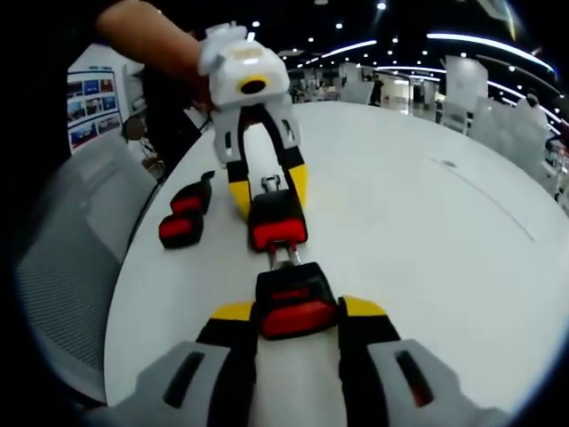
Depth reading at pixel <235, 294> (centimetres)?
The distance from the camera to pixel <235, 294> comes out to 14 centimeters.
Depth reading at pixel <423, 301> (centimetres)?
The distance from the camera to pixel <423, 301> comes out to 11 centimeters.
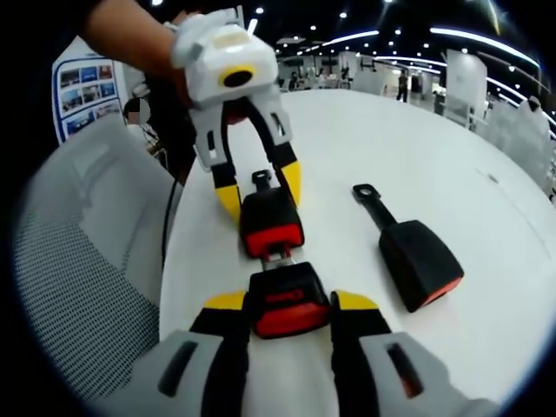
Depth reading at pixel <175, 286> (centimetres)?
The distance from the camera to pixel <175, 286> comes out to 14 centimeters.
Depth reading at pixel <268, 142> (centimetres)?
The distance from the camera to pixel <268, 142> comes out to 18 centimeters.
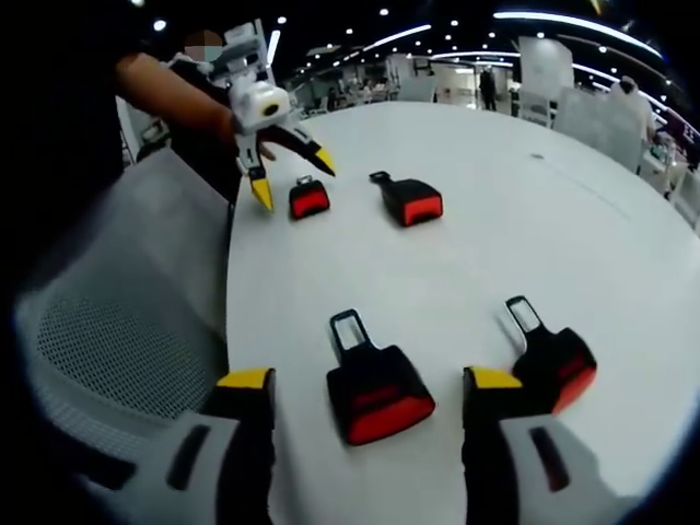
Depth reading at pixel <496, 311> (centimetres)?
The distance from the camera to pixel <496, 311> comes out to 15 centimeters.
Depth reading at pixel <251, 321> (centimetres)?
The distance from the camera to pixel <251, 321> comes out to 18 centimeters.
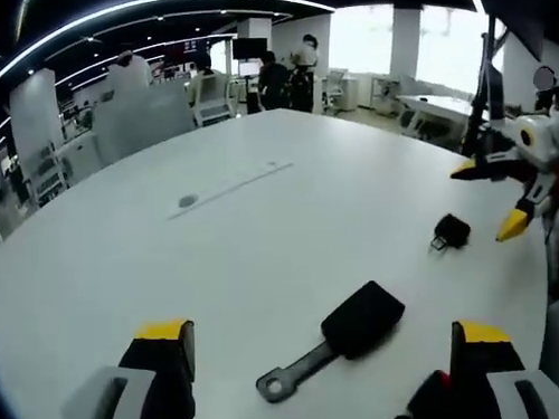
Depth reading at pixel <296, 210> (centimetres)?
The distance from the camera to pixel <296, 210> comes out to 40 centimeters.
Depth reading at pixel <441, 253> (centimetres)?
The distance from the camera to pixel <441, 253> comes out to 28 centimeters.
